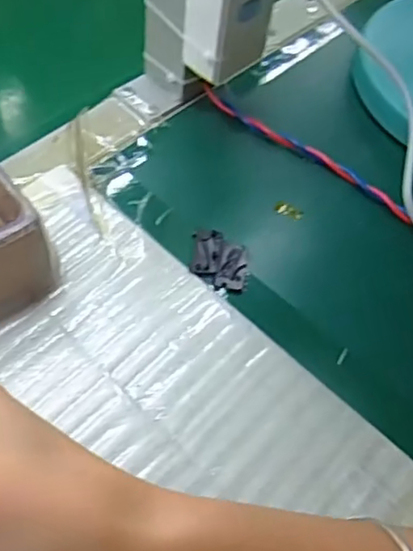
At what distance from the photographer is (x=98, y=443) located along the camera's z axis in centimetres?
29.7

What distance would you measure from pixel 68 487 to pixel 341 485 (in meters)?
0.171

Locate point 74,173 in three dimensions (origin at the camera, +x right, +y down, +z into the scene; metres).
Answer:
(-0.084, -0.064, 0.390)

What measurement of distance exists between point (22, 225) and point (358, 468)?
0.680 feet

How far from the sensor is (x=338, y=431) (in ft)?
1.028

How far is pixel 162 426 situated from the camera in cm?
30.7

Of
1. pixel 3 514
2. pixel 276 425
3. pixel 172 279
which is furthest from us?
pixel 172 279

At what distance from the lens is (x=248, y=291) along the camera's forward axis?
359 mm

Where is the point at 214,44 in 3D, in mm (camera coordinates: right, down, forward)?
(5, -140, 380)

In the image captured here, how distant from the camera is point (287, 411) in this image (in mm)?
314

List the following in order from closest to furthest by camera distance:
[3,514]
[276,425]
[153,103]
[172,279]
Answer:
[3,514] < [276,425] < [172,279] < [153,103]

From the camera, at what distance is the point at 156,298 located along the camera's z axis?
347 mm

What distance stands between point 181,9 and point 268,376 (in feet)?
0.755

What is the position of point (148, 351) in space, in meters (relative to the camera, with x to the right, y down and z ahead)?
(-0.031, 0.041, 0.328)

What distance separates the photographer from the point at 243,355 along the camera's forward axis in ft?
1.085

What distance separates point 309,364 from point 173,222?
121mm

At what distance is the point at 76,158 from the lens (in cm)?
39.2

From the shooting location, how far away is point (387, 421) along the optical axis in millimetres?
319

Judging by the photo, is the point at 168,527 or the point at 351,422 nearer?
the point at 168,527

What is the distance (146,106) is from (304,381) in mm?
229

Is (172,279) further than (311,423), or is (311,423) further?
(172,279)

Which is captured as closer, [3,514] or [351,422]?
[3,514]
